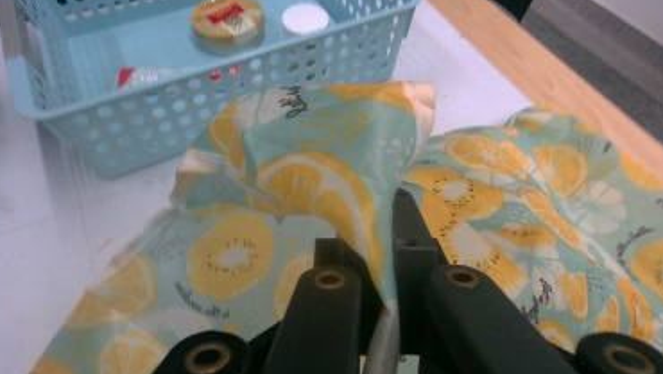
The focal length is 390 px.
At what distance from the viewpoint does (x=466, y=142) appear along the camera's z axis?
278 mm

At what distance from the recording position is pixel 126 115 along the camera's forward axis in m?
0.261

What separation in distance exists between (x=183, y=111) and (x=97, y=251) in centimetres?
11.6

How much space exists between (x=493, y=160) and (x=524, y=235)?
0.211ft

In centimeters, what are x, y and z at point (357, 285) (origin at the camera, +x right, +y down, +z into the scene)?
(0.5, 1.8, 7.1)

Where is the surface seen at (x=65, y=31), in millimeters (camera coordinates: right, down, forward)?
(-262, -153, 387)

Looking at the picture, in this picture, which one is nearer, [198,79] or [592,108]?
[198,79]

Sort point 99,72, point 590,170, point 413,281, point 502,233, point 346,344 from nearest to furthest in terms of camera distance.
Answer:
point 346,344 < point 413,281 < point 502,233 < point 590,170 < point 99,72

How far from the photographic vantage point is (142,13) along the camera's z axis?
408 mm

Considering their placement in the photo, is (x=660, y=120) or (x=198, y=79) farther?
(x=660, y=120)

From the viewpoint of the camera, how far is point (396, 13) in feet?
0.994

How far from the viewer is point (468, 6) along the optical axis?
19.11 inches

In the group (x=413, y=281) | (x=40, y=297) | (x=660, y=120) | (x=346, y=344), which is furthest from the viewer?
(x=660, y=120)

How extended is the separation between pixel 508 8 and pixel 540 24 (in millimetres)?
327

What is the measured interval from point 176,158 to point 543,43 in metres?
1.543

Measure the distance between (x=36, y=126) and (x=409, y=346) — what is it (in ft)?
1.245

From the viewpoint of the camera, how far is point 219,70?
27.1cm

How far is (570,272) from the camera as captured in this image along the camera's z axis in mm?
215

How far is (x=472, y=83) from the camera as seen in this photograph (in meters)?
0.384

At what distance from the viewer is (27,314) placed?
25.0 centimetres

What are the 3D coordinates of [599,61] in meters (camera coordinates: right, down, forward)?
(0.971, -0.454, 1.397)

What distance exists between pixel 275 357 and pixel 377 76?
0.336 meters
